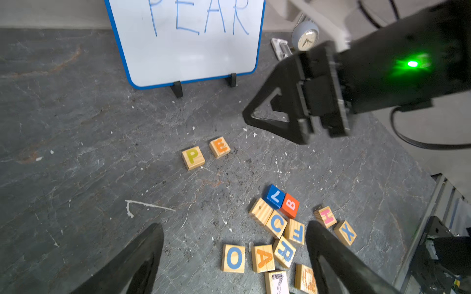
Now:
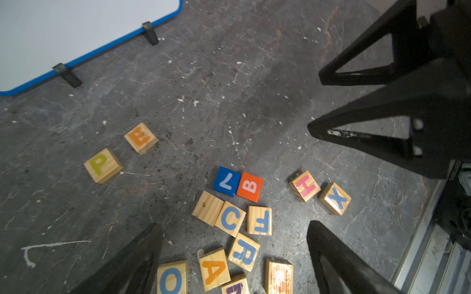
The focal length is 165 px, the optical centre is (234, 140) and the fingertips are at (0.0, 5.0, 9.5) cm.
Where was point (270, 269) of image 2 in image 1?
[302, 270]
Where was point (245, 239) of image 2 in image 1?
[286, 241]
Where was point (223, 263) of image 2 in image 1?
[271, 255]
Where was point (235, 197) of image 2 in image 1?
[280, 209]
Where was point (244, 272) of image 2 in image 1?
[282, 269]
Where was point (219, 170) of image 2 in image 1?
[271, 186]
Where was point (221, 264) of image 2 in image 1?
[269, 255]
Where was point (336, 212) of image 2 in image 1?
[346, 242]
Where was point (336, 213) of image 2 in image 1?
[346, 242]
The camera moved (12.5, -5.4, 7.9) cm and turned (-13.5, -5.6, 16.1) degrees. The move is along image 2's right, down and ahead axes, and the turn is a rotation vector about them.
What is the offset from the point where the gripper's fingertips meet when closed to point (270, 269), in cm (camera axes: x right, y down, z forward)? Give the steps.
In image 1: (302, 270)
Lens distortion: small
Corrected for the turn = (302, 270) rotated by (13.5, 5.6, -16.1) degrees = (338, 198)
Disparity in y = 198 - 269 = -71 px
Pixels from centre = 198 - 140 = 58 px
Depth = (focal length * move down - pixels from centre * move ahead) / disparity = (165 * (-5.4) - 58 * 7.9) / (-71) = (-891 - 458.2) / (-71) = -1349.2 / (-71) = 19.0 cm
Right of the camera: about 4.1 cm
Down from the camera: about 14.0 cm
From the fingertips = (right, down, depth) - fingertips = (4.1, 14.0, 19.0) - (0.0, 5.0, 9.5) = (4.1, 9.0, 9.5) cm
Between the fingers? no
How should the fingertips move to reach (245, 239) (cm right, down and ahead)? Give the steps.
In image 1: (286, 241)
Lens distortion: small
Corrected for the turn = (286, 241) rotated by (13.5, 5.6, -16.1) degrees = (318, 178)
Disparity in x = 318 - 245 = 73 px
Pixels from centre = 318 - 234 = 84 px
Depth = (focal length * move right - pixels from centre * move ahead) / disparity = (165 * 12.5 - 84 * 7.9) / 73 = (2062.5 - 663.6) / 73 = 1398.9 / 73 = 19.2 cm
Right of the camera: about 1.2 cm
Down from the camera: about 10.8 cm
From the fingertips = (right, down, depth) - fingertips = (1.2, 10.8, 19.2) - (0.0, 5.0, 9.5) = (1.2, 5.8, 9.7) cm
Between the fingers? no
